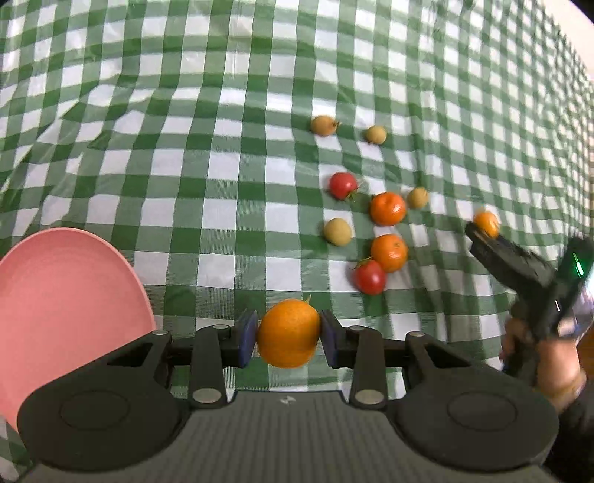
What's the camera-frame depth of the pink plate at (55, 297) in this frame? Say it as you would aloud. seven inches
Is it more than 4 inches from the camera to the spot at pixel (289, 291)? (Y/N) Y
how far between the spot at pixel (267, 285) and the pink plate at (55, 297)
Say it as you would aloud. eight inches
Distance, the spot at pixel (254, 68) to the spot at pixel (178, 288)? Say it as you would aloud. eleven inches
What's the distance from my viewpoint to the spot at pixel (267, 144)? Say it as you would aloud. twelve inches
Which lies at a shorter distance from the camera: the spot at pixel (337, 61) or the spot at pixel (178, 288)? the spot at pixel (178, 288)
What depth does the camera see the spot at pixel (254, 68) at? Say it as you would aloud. twelve inches
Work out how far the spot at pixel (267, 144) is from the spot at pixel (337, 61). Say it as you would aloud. seven inches
